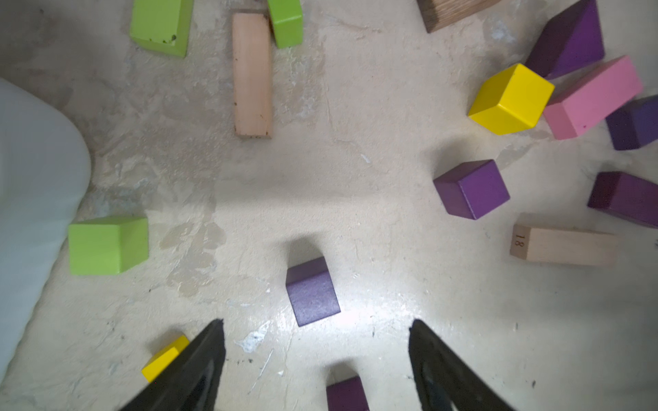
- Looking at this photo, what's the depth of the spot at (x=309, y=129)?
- Roughly 17.4 centimetres.
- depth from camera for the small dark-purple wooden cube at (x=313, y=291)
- I'd estimate 15.2 centimetres.
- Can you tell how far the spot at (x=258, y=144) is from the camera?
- Estimated at 17.3 centimetres.
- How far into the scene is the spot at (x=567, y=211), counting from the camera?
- The camera is 19.2 centimetres from the spot at (x=567, y=211).
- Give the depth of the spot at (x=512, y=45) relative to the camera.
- It's roughly 17.9 centimetres from the lens.
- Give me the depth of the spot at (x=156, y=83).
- 16.5 centimetres from the camera.
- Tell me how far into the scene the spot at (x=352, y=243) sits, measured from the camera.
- 18.3 centimetres, roughly.
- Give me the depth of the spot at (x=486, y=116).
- The camera is 16.7 centimetres from the spot at (x=486, y=116).
